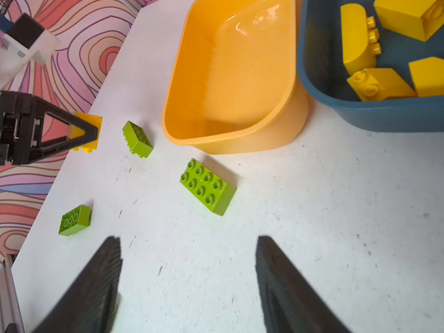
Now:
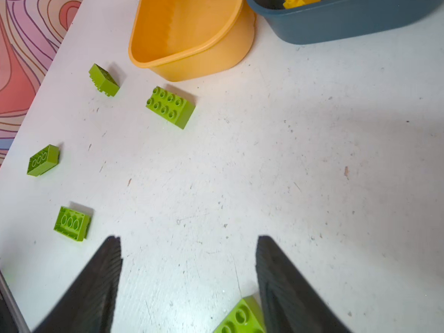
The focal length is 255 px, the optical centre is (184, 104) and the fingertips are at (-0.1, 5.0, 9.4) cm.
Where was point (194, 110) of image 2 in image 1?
[235, 193]
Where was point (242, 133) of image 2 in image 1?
[298, 239]
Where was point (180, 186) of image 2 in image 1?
[219, 295]
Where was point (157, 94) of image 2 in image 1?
[192, 169]
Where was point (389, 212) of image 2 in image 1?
out of view
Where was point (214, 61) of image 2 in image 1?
[260, 142]
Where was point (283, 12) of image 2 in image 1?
[350, 105]
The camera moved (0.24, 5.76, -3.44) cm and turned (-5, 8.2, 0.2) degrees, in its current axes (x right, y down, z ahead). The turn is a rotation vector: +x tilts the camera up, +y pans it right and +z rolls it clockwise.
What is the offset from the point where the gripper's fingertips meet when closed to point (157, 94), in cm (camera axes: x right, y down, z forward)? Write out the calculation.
Same point in image 1: (192, 169)
Lens distortion: small, but non-square pixels can throw off triangulation
Depth by eye ≈ 33.9 cm
Right of the camera = (x - centre x) · depth / focal length = (157 - 184) · 33.9 / 255 = -3.6 cm
Down from the camera = (y - centre y) · depth / focal length = (94 - 104) · 33.9 / 255 = -1.3 cm
From the fingertips = (right, down, depth) - fingertips = (-3.6, -1.3, 33.9) - (-0.1, 5.0, 9.4) = (-3.5, -6.3, 24.5) cm
Between the fingers? no
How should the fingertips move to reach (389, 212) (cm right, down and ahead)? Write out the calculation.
Same point in image 1: out of view, so can't triangulate
Depth by eye ≈ 17.7 cm
Right of the camera ≈ 14.3 cm
Down from the camera ≈ 7.0 cm
From the fingertips = (right, down, depth) - fingertips = (14.3, 7.0, 17.7) - (-0.1, 5.0, 9.4) = (14.4, 2.0, 8.3) cm
Between the fingers? no
